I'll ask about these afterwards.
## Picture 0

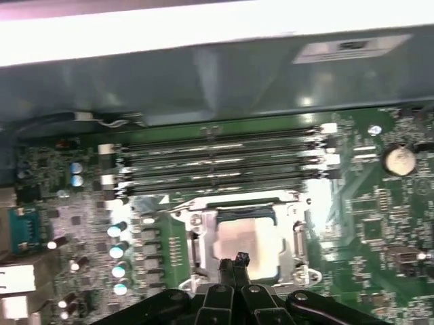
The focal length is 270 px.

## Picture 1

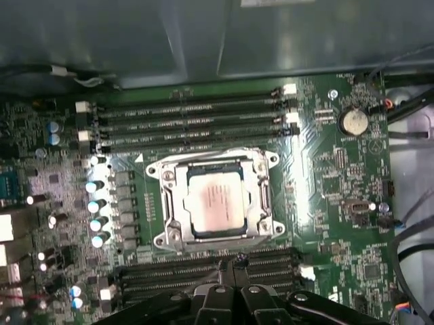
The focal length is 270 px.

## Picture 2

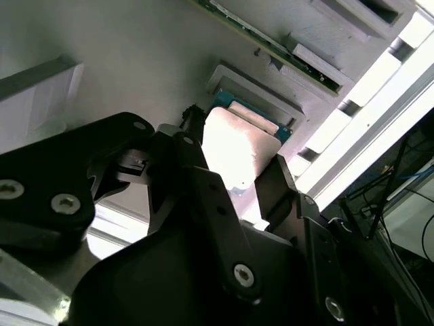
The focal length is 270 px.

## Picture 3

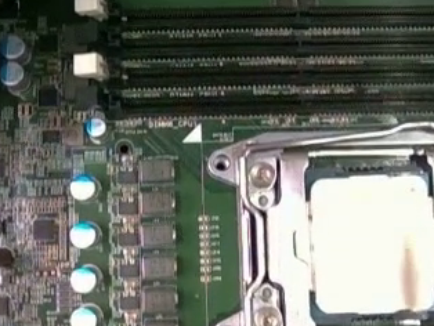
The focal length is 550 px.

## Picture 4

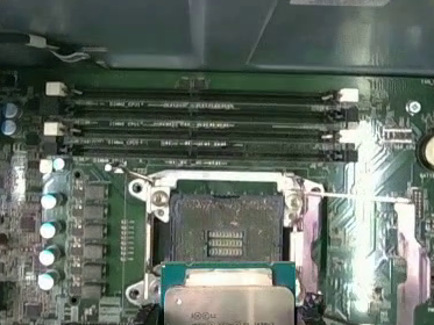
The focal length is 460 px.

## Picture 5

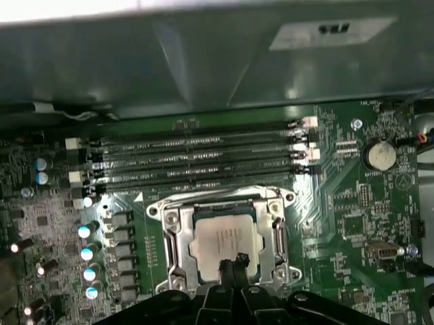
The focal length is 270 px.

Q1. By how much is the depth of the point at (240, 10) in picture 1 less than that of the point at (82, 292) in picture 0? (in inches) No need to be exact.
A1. 3 inches

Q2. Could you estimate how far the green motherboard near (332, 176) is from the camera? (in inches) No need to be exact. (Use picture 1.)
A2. roughly 9 inches

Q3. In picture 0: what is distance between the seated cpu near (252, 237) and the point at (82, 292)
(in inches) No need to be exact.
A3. roughly 5 inches

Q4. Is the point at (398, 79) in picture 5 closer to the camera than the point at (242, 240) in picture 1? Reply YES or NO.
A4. YES

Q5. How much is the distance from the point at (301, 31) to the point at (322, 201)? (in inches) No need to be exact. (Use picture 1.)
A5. roughly 5 inches

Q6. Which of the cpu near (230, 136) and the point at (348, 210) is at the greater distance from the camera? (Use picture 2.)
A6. the point at (348, 210)

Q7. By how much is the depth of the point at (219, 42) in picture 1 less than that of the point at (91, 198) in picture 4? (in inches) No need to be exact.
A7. 4 inches

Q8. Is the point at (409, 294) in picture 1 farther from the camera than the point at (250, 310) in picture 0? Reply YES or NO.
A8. YES

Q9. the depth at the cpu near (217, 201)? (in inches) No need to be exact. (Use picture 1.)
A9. roughly 8 inches

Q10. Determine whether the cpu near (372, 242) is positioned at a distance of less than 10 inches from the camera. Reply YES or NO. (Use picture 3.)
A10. YES

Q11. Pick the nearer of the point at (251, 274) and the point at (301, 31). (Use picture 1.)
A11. the point at (301, 31)

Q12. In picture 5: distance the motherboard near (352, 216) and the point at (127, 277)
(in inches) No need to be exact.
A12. roughly 6 inches

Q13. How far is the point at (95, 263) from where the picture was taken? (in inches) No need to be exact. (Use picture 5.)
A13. roughly 7 inches

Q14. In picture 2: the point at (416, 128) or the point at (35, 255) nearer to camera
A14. the point at (35, 255)

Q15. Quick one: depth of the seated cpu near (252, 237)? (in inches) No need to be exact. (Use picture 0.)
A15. roughly 7 inches

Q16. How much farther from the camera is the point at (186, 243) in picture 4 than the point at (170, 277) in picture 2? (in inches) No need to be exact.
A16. 7 inches

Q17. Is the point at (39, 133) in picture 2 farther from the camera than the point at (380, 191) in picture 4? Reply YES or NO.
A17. NO

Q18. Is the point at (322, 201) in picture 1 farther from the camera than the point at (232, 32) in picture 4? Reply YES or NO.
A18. YES

